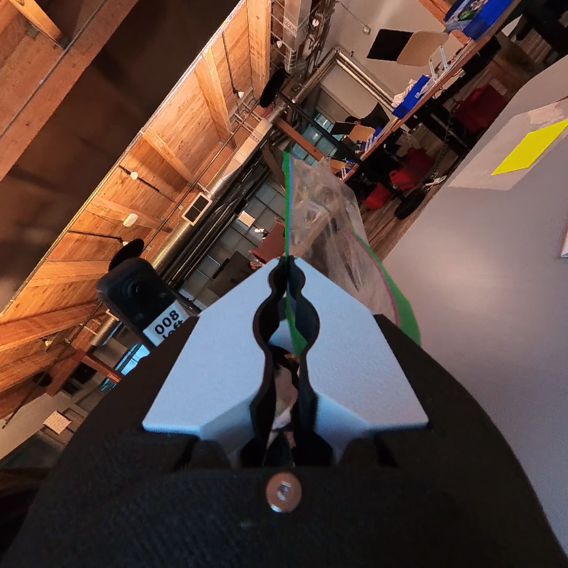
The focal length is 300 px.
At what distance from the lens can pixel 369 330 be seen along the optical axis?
0.291 feet

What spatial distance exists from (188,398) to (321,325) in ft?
0.14

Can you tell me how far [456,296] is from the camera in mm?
336

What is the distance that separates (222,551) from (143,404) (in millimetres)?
36

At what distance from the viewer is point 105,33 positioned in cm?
244.6

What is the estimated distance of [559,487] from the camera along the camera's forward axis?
15.6 centimetres

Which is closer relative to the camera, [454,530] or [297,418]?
[454,530]

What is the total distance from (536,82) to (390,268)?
0.45m

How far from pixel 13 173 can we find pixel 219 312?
3.41 meters

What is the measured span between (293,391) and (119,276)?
0.16 metres

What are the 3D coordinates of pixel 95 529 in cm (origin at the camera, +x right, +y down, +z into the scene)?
(-2.9, 3.8, 4.7)

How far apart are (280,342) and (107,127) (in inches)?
121.67

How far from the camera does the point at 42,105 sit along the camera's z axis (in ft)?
8.07

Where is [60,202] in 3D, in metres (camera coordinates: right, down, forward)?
(-1.909, -0.694, 2.605)

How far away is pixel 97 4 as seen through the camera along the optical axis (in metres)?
2.41

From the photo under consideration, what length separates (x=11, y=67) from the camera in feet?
7.89

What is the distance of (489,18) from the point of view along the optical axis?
1.66m

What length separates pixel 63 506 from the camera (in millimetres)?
53

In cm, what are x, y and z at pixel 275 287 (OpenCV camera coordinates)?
(-0.3, 0.2, 12.4)

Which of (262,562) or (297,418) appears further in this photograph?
(297,418)
